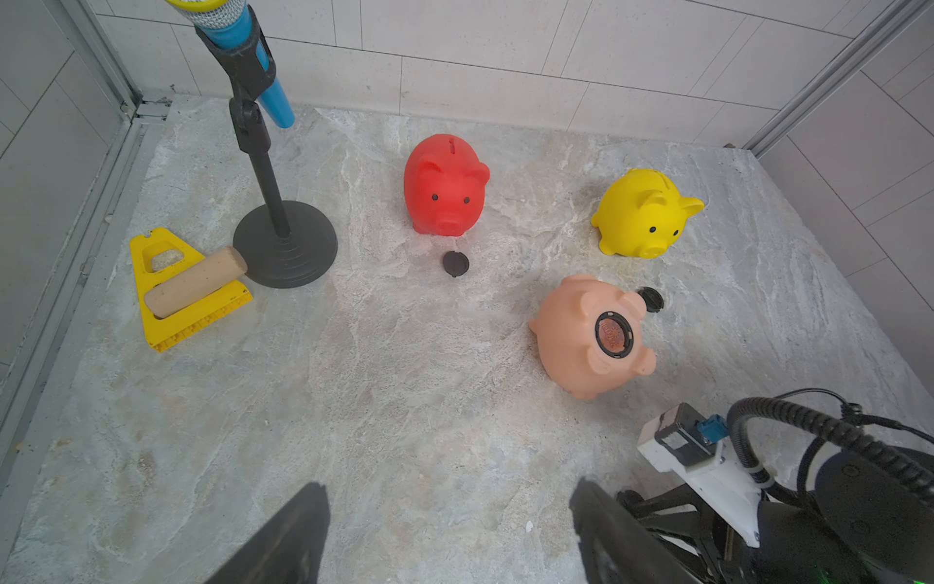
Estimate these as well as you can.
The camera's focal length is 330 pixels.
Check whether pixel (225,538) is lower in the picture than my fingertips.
yes
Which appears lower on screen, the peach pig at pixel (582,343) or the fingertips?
the fingertips
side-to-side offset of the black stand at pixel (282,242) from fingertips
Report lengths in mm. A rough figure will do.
left by 190 mm
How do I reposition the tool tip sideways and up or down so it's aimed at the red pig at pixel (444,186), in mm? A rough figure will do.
left by 10 mm / up by 36 mm
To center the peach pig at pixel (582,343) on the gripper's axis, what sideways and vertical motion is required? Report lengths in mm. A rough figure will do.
right by 126 mm / down by 85 mm
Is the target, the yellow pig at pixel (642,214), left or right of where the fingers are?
right
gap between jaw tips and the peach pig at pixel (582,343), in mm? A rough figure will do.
255 mm
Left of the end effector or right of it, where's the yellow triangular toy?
left
